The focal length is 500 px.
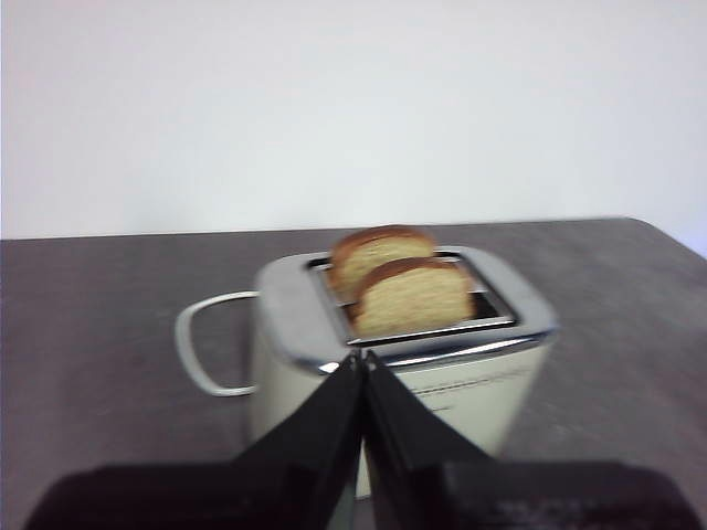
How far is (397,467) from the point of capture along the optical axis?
8.0cm

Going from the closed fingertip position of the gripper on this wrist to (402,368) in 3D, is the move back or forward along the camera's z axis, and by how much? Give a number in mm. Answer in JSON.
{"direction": "forward", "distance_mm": 232}

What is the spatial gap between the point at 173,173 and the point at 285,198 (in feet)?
0.581

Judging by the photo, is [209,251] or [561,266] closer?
[209,251]

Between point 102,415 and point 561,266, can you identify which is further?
point 561,266

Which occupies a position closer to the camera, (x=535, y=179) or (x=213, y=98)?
(x=213, y=98)

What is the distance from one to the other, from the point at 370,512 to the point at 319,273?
0.724ft

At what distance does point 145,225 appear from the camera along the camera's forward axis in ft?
2.552

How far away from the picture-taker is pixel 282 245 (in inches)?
31.72

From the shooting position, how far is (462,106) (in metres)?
0.853

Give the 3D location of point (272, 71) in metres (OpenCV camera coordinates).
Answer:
(-0.127, -0.277, 0.715)

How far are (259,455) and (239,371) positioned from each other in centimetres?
51.1

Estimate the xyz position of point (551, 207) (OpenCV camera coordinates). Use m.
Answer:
(0.401, -0.124, 1.063)

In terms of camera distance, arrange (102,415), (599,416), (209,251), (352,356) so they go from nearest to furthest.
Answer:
(352,356) → (102,415) → (599,416) → (209,251)

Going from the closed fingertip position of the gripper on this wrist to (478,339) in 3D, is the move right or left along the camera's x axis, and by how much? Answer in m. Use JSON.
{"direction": "right", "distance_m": 0.092}

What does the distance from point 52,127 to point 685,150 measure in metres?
1.199

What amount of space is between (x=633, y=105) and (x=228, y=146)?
2.533ft

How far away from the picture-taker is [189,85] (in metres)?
0.689

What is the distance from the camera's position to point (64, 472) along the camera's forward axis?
1.446 ft

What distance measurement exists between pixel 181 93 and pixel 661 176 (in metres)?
1.010

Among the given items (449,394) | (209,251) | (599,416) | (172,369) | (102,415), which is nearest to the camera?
(449,394)

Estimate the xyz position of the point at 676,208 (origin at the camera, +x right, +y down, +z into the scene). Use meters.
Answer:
(0.752, -0.138, 1.205)

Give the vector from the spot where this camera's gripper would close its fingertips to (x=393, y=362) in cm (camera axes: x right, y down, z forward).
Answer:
(2.3, 4.3, 23.1)

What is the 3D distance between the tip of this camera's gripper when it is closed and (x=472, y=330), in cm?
28.7

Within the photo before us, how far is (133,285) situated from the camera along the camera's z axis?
2.190 feet

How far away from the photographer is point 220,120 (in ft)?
2.392

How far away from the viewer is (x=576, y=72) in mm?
890
